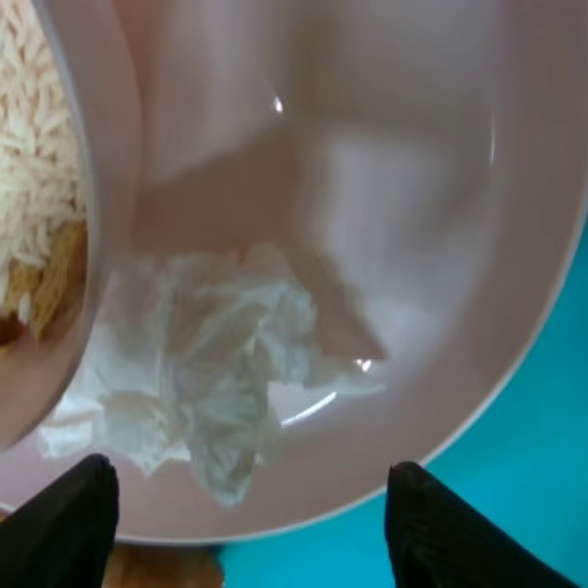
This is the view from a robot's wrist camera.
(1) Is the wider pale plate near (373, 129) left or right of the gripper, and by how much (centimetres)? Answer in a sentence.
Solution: The arm's lateral step to align the jaws with the wider pale plate near (373, 129) is 2cm right.
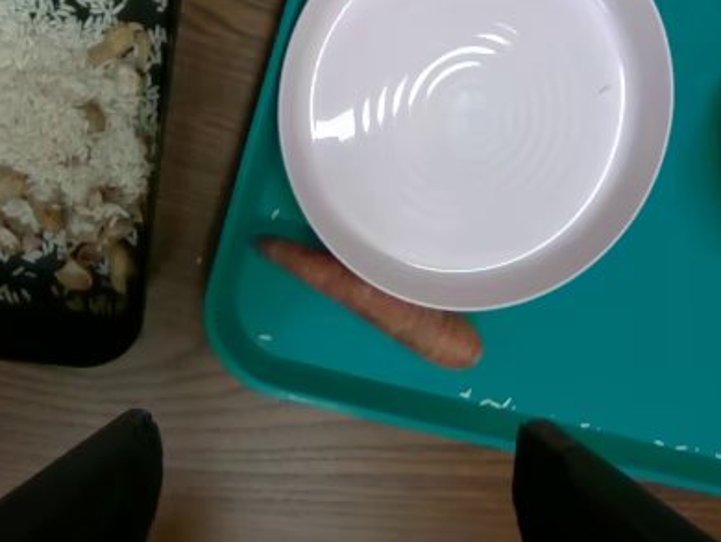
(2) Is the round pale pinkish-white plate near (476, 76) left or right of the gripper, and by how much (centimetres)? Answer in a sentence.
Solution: The arm's lateral step to align the jaws with the round pale pinkish-white plate near (476, 76) is 7cm right.
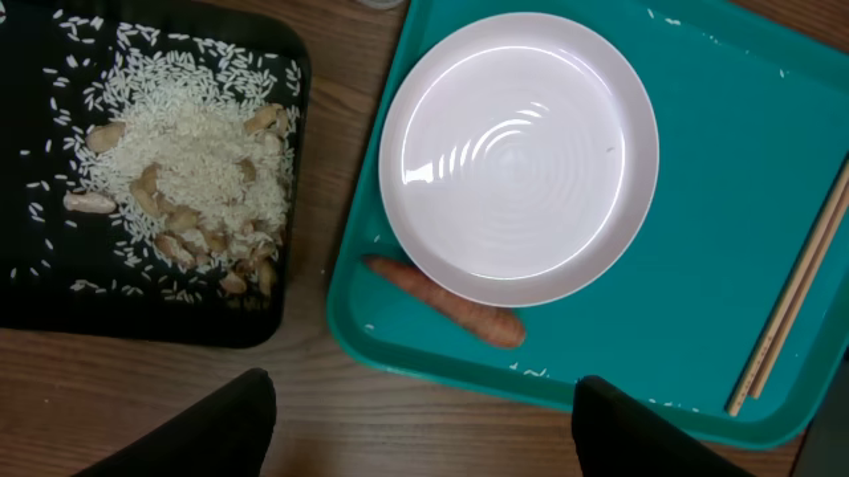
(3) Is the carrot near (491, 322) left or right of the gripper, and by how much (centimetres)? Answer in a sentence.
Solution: The arm's lateral step to align the jaws with the carrot near (491, 322) is 4cm right.
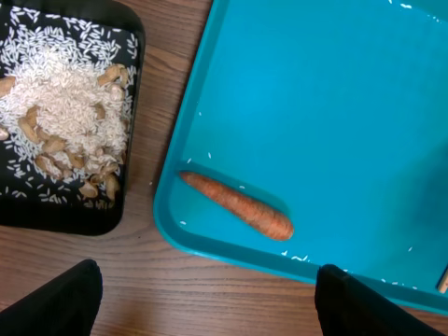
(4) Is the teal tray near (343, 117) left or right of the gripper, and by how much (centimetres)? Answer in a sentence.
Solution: The arm's lateral step to align the jaws with the teal tray near (343, 117) is 13cm right.
